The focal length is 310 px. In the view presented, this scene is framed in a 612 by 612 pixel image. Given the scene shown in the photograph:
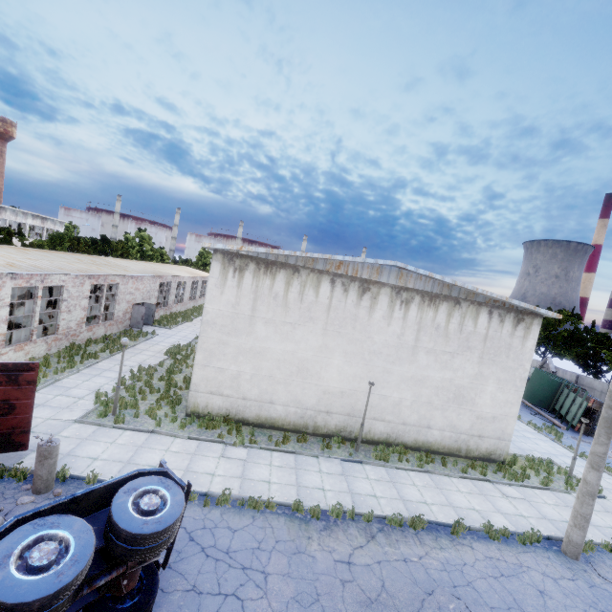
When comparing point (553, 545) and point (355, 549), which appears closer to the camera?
point (355, 549)

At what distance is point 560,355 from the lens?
3581cm

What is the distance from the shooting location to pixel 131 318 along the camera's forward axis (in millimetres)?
28172

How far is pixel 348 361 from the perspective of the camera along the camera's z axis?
48.5 ft

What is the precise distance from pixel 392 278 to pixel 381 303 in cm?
130

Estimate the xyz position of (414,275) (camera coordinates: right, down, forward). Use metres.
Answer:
(5.19, -1.44, 14.62)

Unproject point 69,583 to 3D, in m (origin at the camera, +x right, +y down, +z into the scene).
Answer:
(-3.29, 3.86, 4.25)

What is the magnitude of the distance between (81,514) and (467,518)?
39.6ft

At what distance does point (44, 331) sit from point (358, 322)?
20875mm

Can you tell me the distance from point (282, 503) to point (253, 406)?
17.1 ft

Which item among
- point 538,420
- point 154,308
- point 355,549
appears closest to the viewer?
point 355,549

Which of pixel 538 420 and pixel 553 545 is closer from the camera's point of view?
pixel 553 545

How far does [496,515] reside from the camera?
11609 mm

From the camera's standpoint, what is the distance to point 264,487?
10711mm

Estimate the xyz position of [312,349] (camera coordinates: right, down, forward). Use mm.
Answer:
(296, 2073, 14578)

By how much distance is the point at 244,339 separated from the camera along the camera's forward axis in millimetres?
14297

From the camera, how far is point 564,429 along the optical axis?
918 inches

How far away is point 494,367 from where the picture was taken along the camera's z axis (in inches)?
605

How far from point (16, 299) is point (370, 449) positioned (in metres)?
23.4

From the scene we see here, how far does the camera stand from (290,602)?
705 centimetres

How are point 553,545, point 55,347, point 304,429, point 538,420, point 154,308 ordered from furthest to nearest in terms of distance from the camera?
point 154,308, point 538,420, point 55,347, point 304,429, point 553,545

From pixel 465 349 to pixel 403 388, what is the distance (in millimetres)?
3649
